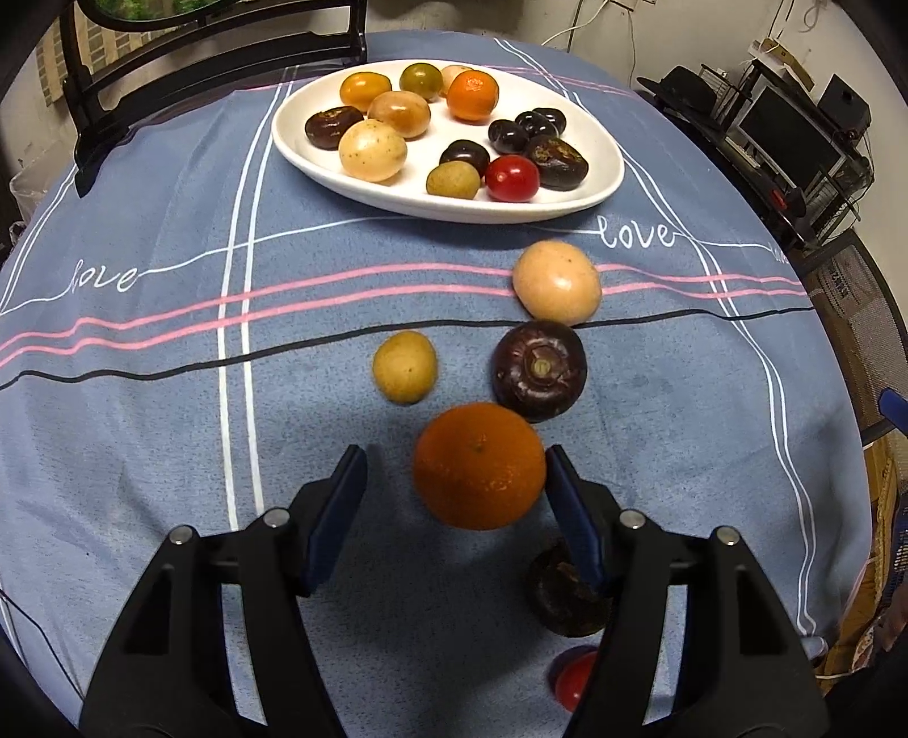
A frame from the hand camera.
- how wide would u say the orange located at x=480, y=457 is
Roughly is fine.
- I'd put it at 4 cm.
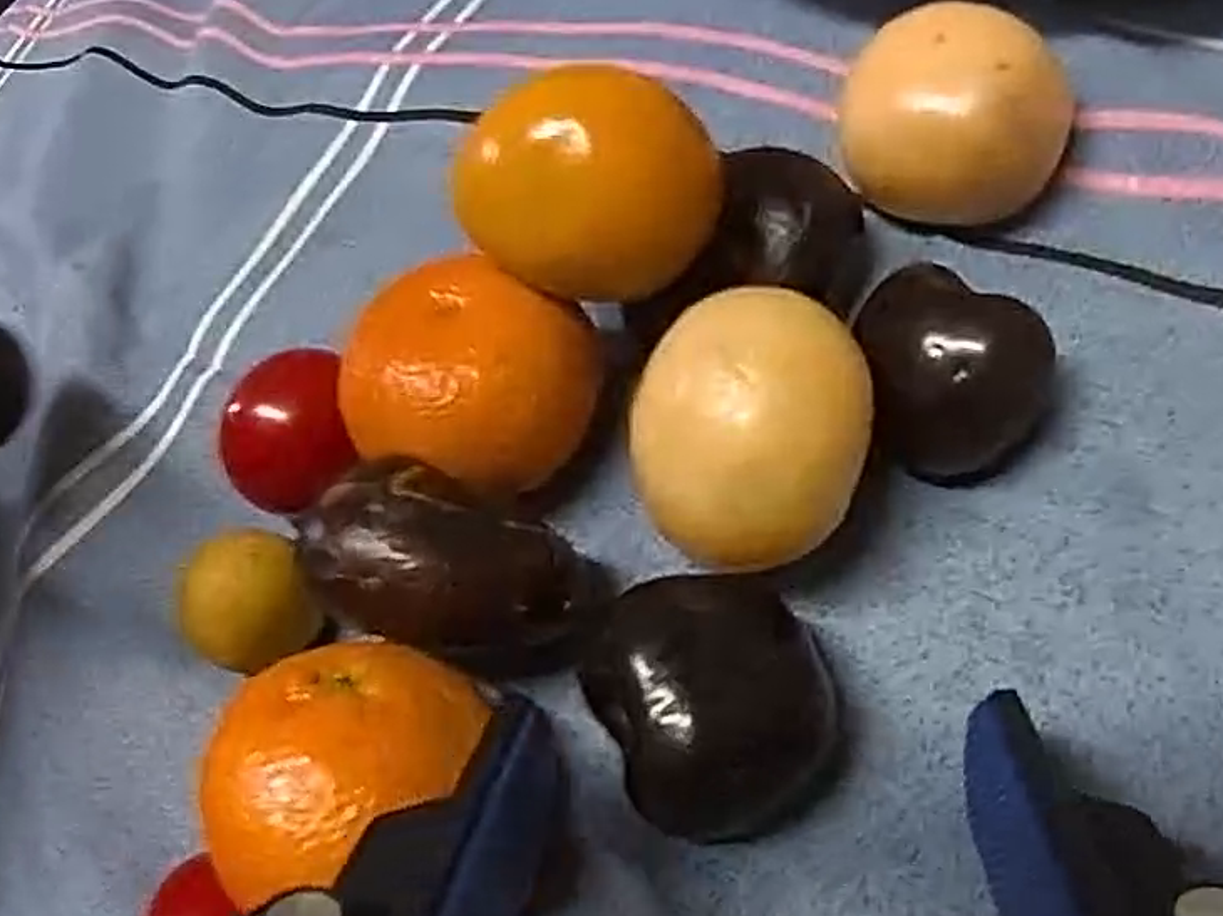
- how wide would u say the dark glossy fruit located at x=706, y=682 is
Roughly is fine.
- I'd put it at 3 cm.
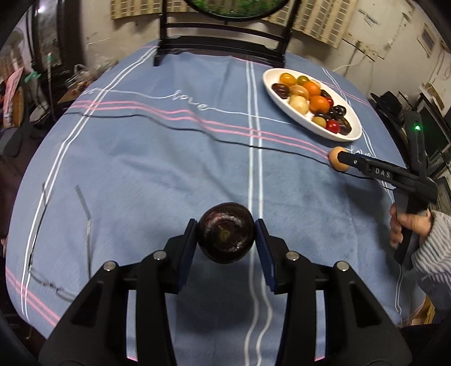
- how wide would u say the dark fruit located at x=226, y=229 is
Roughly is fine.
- I'd put it at 4 cm.
